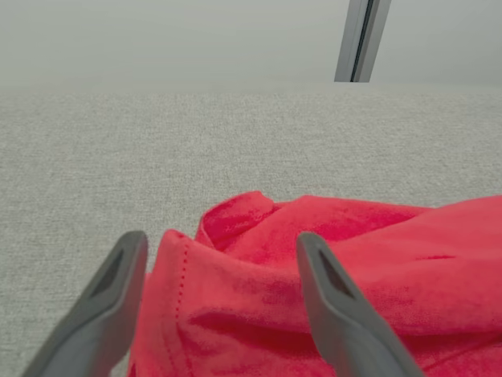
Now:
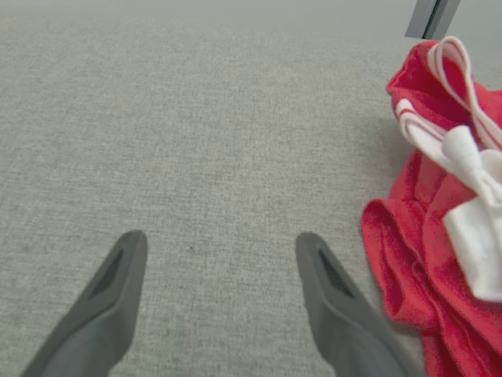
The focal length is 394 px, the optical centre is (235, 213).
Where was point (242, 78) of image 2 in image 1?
[159, 151]
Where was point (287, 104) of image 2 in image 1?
[202, 175]
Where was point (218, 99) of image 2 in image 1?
[134, 177]
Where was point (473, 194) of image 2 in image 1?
moved
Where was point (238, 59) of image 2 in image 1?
[158, 130]
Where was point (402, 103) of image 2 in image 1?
moved
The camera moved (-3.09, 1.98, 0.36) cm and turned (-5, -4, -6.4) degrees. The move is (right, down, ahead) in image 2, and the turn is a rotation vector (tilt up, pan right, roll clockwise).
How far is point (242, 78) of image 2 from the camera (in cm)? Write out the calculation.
Match in image 1: (159, 151)
Lens distortion: small
Without the rotation = (159, 151) rotated by (5, 4, 6.4) degrees = (195, 109)
Shift in x = 195 − 242 = -47 px
Pixels from centre = 195 − 235 = -40 px
Depth = (focal length × move right − pixels from centre × move ahead) ÷ shift = (394 × (-3.09) − (-40) × 0.36) ÷ (-47) = (-1217.46 − (-14.4)) ÷ (-47) = -1203.06 ÷ (-47) = 25.6 cm
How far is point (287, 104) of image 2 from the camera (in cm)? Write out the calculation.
Match in image 1: (202, 175)
Lens distortion: small
Without the rotation = (202, 175) rotated by (5, 4, 6.4) degrees = (236, 138)
Shift in x = 236 − 287 = -51 px
Pixels from centre = 236 − 235 = 1 px
Depth = (focal length × move right − pixels from centre × move ahead) ÷ shift = (394 × (-3.09) − 1 × 0.36) ÷ (-51) = (-1217.46 − 0.36) ÷ (-51) = -1217.82 ÷ (-51) = 23.9 cm
